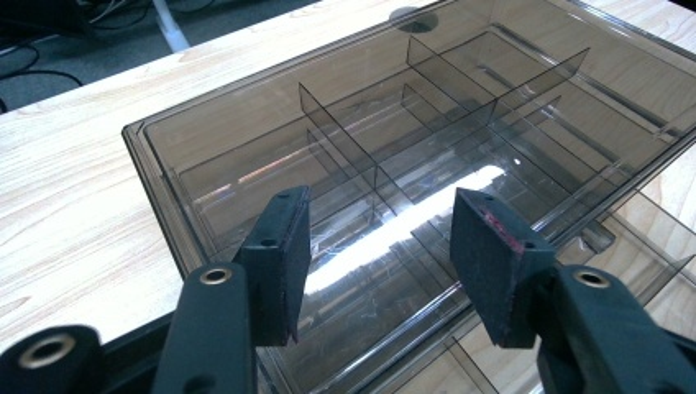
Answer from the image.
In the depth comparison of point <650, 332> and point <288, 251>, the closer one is point <650, 332>.
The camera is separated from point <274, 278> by 7 cm.
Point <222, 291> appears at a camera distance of 6 cm.
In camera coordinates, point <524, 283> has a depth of 7 cm.
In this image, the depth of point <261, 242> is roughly 7 cm.
